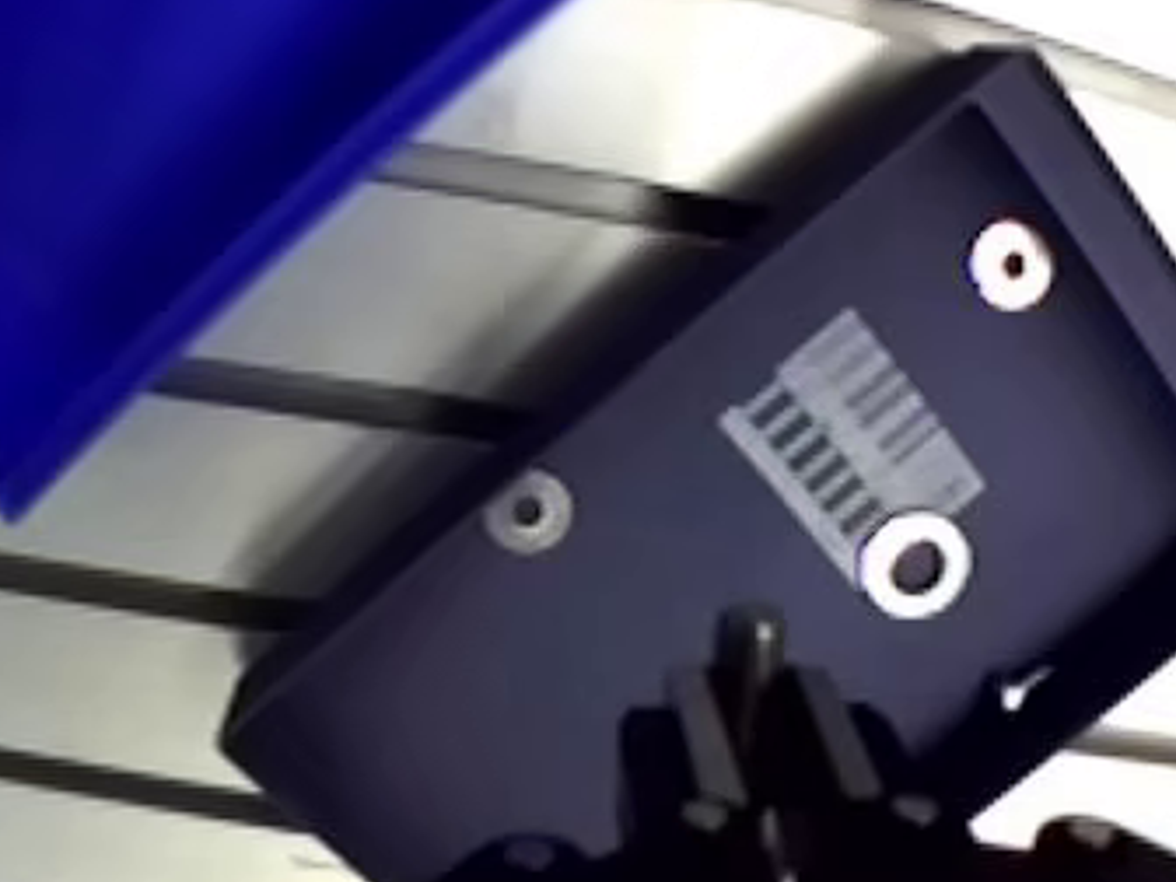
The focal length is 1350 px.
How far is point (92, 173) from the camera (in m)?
0.25
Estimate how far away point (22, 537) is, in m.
0.28
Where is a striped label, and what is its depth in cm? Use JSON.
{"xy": [841, 439], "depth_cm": 27.0}
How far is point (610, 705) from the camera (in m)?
0.29
